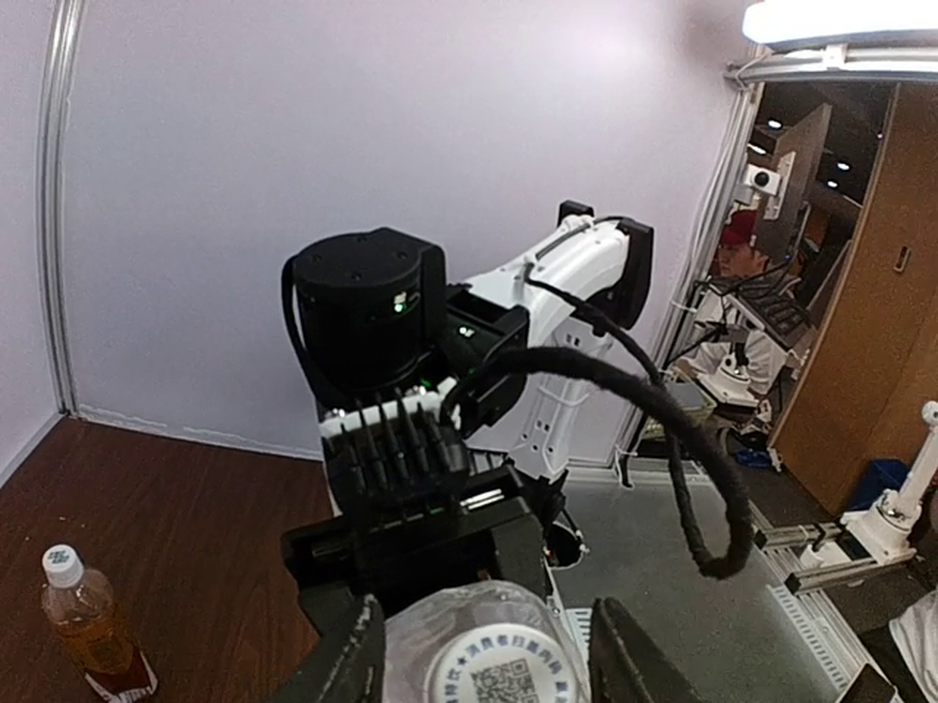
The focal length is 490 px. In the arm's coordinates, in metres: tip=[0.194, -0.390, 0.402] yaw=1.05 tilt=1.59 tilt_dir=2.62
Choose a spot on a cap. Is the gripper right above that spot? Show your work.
Cap: at (503, 659)
Going straight down, the gripper lands at: (487, 622)
Offset right in the image ≈ 0.004 m
Offset up in the image ≈ -0.007 m
Image right, in the arm's axes = (cos(yaw), sin(yaw)) = (cos(1.05), sin(1.05)) = (0.498, 0.867)
Image up, in the arm's axes = (-sin(yaw), cos(yaw)) = (-0.867, 0.498)
Move = offset right · image right + offset up · image up = 0.004 · (0.498, 0.867) + (-0.007) · (-0.867, 0.498) = (0.008, 0.000) m
Target = tip + move = (0.194, -0.390) + (0.008, 0.000) = (0.202, -0.390) m
Distance to move = √(0.008² + 0.000²) = 0.008 m
Lined up (within 0.02 m)? 0.008 < 0.02, so yes
